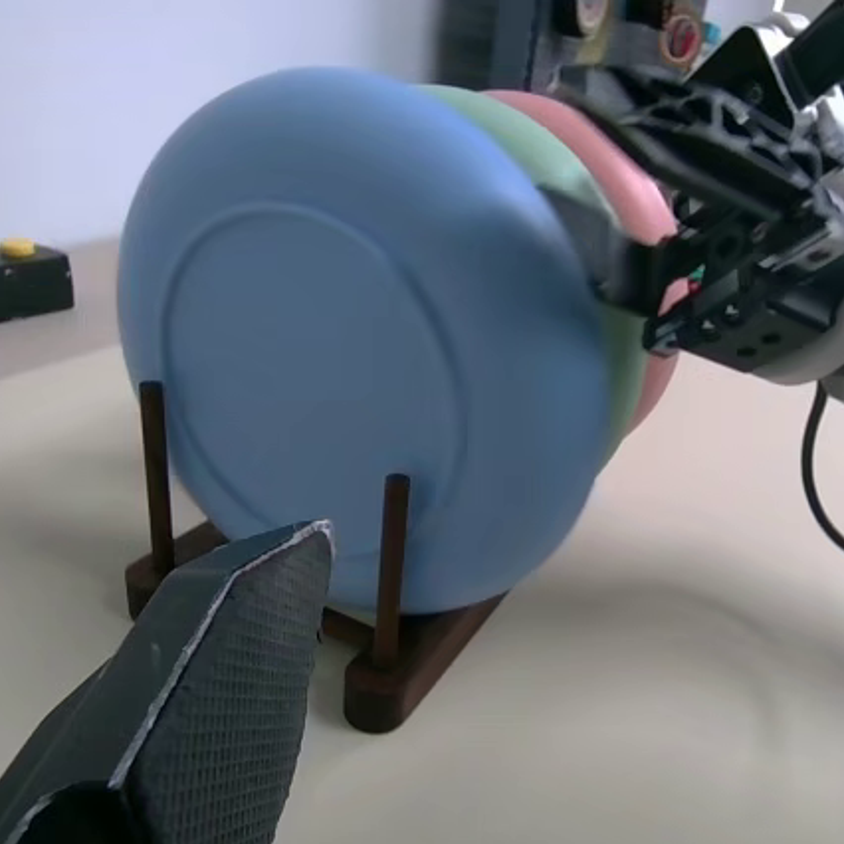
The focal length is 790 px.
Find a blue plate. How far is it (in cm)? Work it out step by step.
Location: (357, 302)
Edge pixels: (249, 84), (481, 599)
Size in pixels = √((481 - 249)² + (599 - 84)²) = 565 px
Physical size ≈ 17.3 cm
Distance from the camera = focal length · physical size / size in pixels = 790 · 17.3 / 565 = 24.2 cm
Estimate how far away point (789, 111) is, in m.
0.22
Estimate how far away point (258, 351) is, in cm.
23.9
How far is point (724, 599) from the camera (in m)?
0.38
